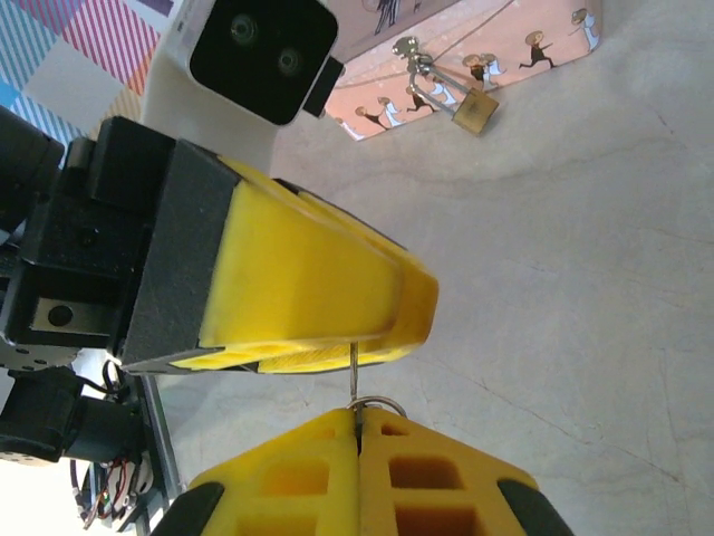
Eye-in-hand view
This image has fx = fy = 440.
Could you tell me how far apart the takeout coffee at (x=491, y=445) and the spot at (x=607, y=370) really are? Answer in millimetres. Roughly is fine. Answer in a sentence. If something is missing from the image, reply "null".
null

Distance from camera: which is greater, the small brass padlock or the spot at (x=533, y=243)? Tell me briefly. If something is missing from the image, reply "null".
Looks like the small brass padlock.

